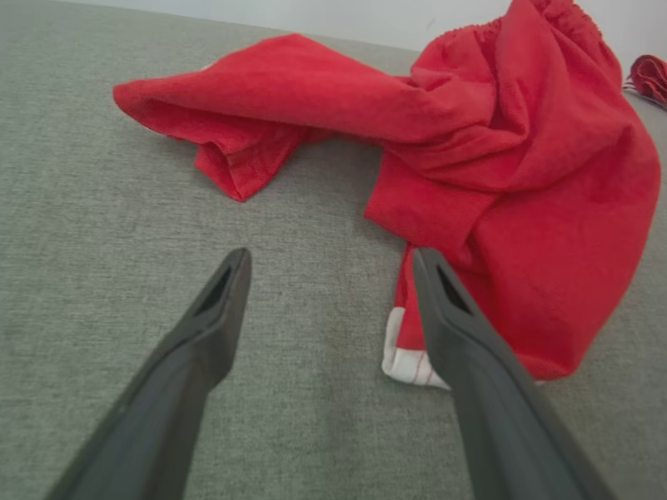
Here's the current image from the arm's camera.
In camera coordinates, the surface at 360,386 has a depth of 14.5 centimetres.
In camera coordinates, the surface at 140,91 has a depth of 16.9 centimetres.
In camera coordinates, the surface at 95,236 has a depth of 15.9 centimetres.
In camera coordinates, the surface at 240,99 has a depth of 16.2 centimetres.
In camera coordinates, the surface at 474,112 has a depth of 16.6 centimetres.
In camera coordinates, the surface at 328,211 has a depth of 19.1 centimetres.
